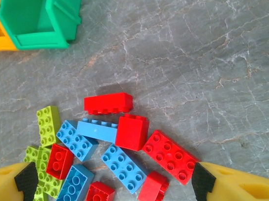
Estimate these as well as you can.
The blue lego near 126,168 or the green container near 38,17 — which is the hand nearer to?
the blue lego

